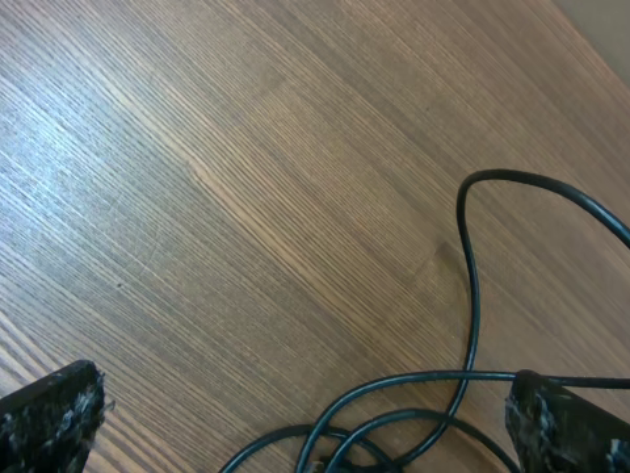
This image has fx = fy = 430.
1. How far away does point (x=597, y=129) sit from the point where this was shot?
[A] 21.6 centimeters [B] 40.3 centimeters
B
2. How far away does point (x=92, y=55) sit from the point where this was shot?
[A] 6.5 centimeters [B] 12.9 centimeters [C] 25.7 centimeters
C
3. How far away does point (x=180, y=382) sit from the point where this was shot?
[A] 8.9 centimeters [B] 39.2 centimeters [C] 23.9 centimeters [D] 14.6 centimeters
C
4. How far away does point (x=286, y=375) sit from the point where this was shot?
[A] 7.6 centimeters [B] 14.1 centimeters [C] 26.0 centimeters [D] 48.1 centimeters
C
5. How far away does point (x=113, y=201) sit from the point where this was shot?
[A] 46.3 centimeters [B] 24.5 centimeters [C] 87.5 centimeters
B
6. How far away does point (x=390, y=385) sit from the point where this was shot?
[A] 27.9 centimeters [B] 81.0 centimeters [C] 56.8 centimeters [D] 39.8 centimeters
A
